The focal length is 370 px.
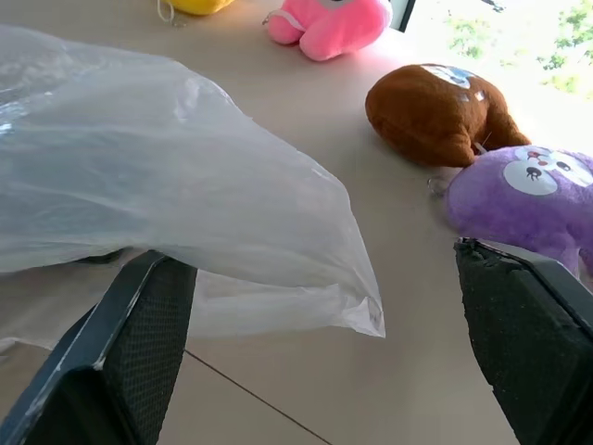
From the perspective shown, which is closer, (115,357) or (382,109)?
(115,357)

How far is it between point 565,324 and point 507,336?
0.016 m

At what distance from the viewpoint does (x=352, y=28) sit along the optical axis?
13.67 inches

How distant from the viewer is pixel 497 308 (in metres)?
0.079

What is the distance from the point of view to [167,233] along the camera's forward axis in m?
0.082

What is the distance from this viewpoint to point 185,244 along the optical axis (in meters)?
0.081

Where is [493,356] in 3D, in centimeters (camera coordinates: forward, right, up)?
(8.0, 4.4, -3.0)

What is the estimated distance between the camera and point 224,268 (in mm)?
87

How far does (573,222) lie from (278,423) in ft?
0.611

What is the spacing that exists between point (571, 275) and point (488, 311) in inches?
0.73

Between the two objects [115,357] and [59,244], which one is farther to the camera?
[59,244]

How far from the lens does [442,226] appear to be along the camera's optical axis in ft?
0.797

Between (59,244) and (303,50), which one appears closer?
(59,244)

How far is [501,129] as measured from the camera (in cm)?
28.4

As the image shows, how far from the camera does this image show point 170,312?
0.076 m

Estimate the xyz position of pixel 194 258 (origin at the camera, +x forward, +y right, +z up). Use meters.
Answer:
(0.082, -0.022, -0.008)

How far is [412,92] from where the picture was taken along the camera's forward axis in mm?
260

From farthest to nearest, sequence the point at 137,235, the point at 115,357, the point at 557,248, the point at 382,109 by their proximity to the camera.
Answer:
the point at 382,109 → the point at 557,248 → the point at 137,235 → the point at 115,357

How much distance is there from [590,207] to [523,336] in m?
0.178

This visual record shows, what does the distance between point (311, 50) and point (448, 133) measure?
0.172 m

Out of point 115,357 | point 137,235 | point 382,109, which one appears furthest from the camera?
point 382,109

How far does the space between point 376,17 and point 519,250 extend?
0.335 metres

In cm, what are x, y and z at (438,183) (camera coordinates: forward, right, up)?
(27.6, 11.1, 3.0)
